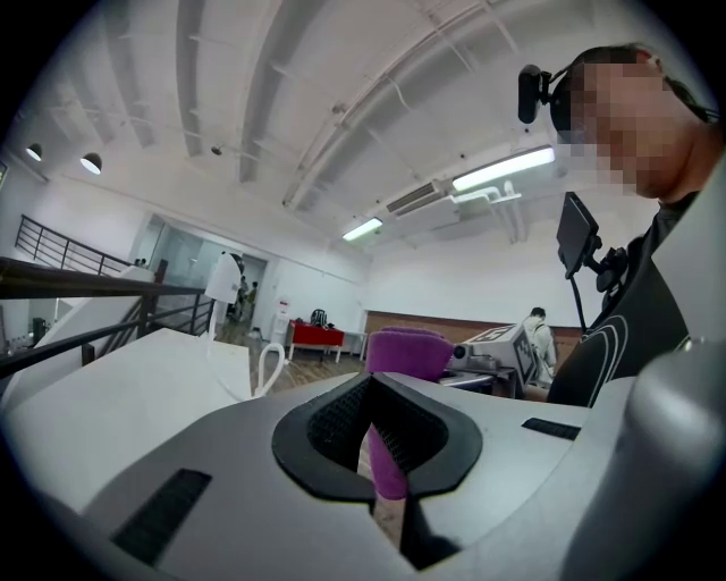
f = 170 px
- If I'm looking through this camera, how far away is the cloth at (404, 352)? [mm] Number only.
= 148
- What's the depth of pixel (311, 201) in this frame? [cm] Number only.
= 392.5
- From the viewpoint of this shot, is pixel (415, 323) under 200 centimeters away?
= no
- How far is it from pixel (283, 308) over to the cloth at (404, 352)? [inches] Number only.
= 171.6
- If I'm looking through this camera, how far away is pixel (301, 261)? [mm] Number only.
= 4496
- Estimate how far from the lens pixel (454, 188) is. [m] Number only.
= 2.144
